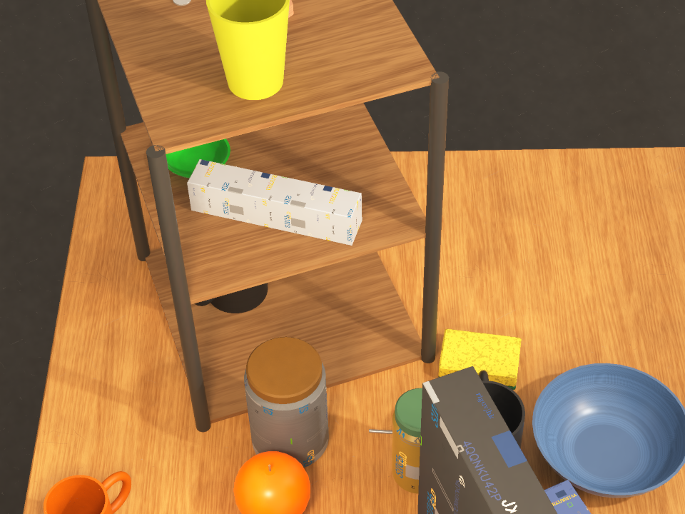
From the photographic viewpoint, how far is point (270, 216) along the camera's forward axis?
4.865 ft

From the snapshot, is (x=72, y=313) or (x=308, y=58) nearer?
(x=308, y=58)

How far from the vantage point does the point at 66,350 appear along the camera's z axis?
1680 millimetres

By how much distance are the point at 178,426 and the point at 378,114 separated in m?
1.38

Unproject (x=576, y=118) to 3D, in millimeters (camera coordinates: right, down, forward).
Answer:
(484, -287, 2841)

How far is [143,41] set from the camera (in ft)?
4.49

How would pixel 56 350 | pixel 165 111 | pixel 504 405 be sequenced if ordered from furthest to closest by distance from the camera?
pixel 56 350
pixel 504 405
pixel 165 111

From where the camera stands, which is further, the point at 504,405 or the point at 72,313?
the point at 72,313

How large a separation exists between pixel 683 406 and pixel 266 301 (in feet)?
1.70

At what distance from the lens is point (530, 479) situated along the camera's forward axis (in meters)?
1.24

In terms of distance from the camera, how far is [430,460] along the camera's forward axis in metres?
1.37

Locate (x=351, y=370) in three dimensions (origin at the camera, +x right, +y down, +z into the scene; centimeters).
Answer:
(1.1, 13.5, 164.2)

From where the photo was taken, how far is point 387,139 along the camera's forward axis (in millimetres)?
2812

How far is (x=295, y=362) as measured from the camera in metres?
1.48

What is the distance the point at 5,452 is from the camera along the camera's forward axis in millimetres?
2333

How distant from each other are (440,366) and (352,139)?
286 mm

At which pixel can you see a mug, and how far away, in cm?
[86,495], 149.0 cm

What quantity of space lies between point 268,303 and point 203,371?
0.13 meters

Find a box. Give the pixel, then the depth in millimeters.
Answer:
(275, 201), 1462 millimeters
